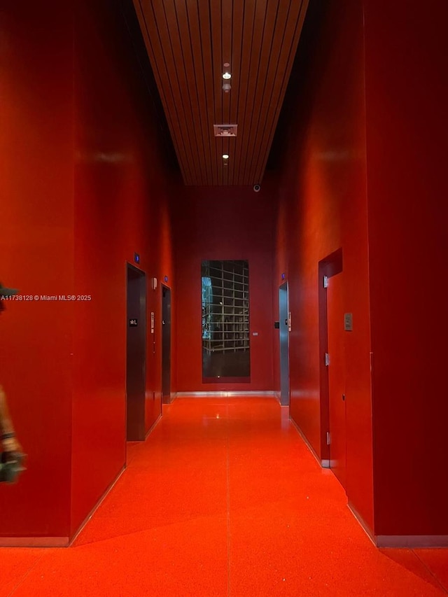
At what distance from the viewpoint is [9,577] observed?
253 centimetres

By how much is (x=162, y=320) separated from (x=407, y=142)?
500 centimetres

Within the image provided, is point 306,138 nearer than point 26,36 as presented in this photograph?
No

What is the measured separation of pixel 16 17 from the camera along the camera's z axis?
3.06 meters

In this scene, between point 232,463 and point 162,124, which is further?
point 162,124

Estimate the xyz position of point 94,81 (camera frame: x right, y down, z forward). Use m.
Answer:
(-1.10, -1.85, 3.55)

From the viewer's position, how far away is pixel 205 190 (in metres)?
9.03

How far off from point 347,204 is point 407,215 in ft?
1.98

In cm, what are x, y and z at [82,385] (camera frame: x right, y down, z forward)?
(-107, 66, 316)

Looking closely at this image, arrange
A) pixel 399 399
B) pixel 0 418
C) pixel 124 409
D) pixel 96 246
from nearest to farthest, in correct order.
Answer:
pixel 0 418 < pixel 399 399 < pixel 96 246 < pixel 124 409

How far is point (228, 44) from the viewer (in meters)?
4.20

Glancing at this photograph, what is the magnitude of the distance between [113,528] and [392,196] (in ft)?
10.5

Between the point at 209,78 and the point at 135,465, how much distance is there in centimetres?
446

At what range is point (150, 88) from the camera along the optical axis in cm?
587

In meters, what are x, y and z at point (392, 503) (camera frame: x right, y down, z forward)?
(1.14, 1.39, 2.82)

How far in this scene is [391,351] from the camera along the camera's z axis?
2.88 metres

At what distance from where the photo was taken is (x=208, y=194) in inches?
356

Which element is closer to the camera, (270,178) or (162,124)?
(162,124)

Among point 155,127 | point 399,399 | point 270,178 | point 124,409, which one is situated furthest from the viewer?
point 270,178

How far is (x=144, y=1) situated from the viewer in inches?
142

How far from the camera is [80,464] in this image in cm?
312

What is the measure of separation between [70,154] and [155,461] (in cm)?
337

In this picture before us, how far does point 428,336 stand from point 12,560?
3142 millimetres
